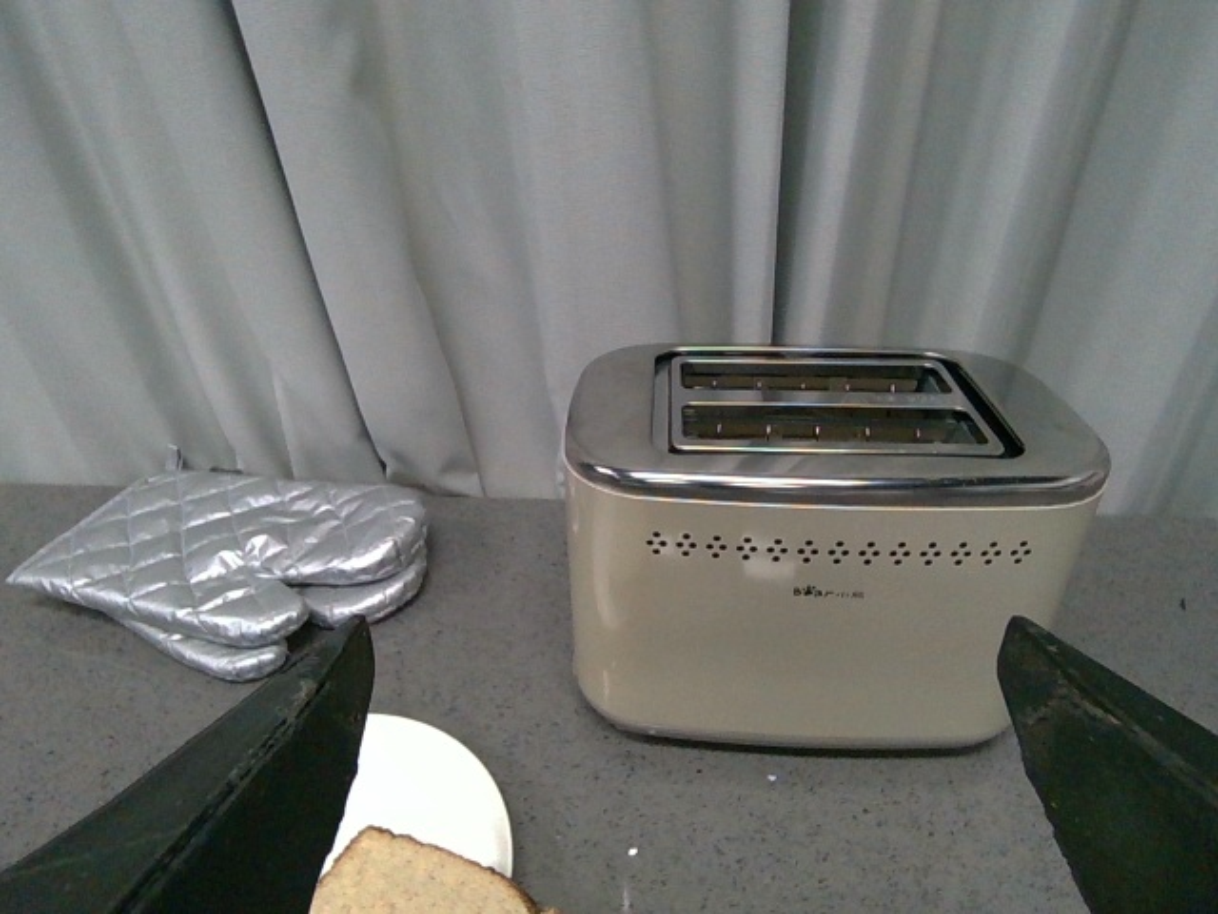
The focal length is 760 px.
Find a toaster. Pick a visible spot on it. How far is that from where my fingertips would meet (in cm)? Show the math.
Where the fingertips would meet: pixel (669, 636), depth ≈ 10.0 cm
Toaster: pixel (838, 667), depth ≈ 36.3 cm
Ahead = object depth − fingertip depth = 36.3 − 10.0 = 26.3 cm
Right of the fingertips ≈ 10.2 cm
Down from the fingertips ≈ 7.4 cm
Straight-line distance = √(ahead² + right² + down²) = √(26.3² + 10.2² + 7.4²) = 29.2 cm
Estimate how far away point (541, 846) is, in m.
0.37
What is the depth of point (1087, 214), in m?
0.53
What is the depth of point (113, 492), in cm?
64.1
